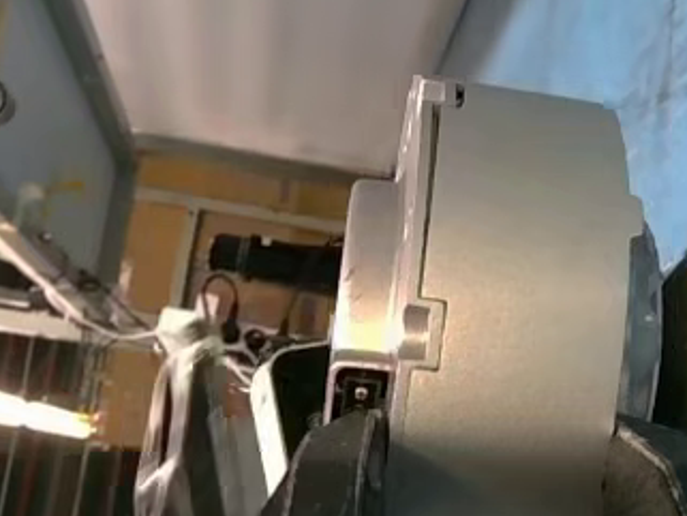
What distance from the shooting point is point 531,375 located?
91 millimetres

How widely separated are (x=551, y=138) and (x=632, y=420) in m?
0.035

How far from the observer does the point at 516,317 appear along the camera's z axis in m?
0.092

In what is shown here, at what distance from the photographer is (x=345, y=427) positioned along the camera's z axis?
8.8cm

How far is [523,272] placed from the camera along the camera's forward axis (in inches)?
3.71

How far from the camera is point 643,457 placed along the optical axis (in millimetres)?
80

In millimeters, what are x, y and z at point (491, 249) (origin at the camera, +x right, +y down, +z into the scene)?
(17, -1, 95)

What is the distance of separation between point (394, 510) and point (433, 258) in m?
0.029

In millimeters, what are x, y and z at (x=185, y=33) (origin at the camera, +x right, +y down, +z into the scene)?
(-187, -264, 1048)

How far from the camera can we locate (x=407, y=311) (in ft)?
0.305

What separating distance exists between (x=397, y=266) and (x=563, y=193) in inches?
0.84

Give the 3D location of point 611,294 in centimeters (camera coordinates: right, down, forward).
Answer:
(3.0, 0.4, 9.3)

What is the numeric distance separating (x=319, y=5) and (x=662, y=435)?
37.23 inches

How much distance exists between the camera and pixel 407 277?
9.4 centimetres

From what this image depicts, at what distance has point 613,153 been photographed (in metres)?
0.102

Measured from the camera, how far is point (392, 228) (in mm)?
109

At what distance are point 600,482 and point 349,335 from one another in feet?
0.112
